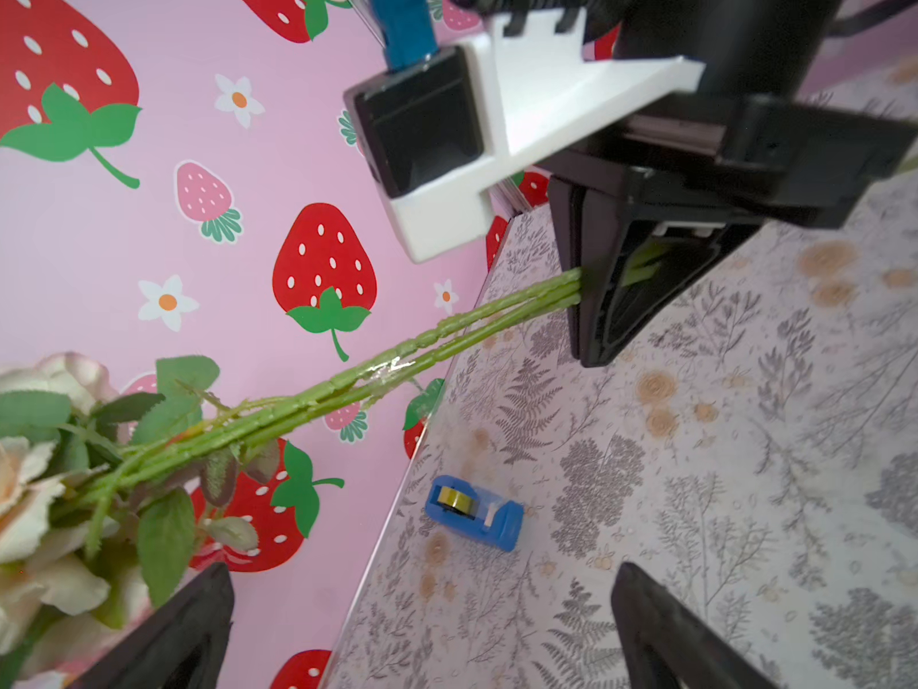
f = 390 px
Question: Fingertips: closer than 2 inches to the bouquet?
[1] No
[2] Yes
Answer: 1

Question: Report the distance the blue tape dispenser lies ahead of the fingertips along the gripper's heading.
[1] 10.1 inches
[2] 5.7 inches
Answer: 1

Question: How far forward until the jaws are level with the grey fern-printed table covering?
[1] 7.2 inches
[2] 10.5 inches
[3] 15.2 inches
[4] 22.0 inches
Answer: 1

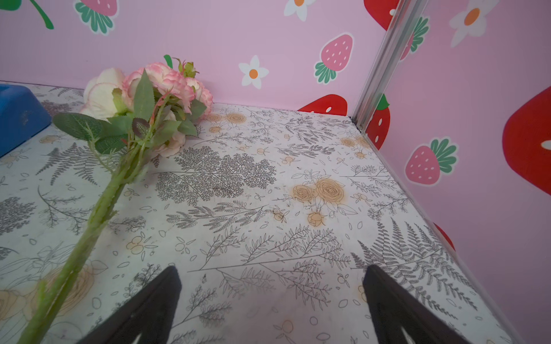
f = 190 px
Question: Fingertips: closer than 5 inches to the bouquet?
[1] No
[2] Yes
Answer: 1

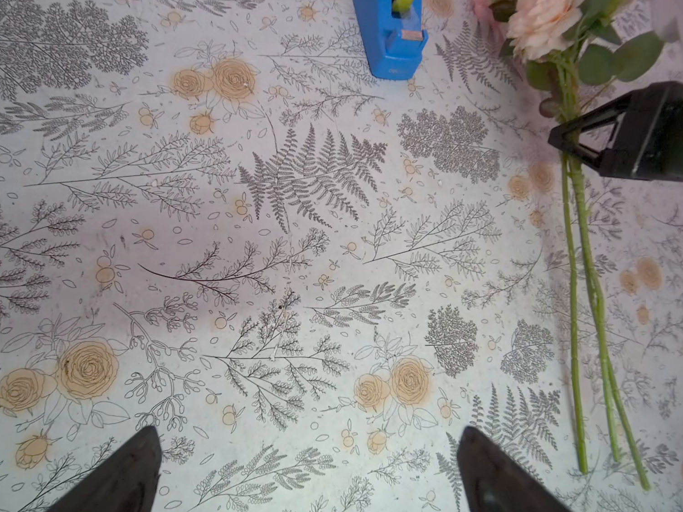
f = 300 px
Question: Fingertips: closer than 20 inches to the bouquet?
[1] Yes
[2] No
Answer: 1

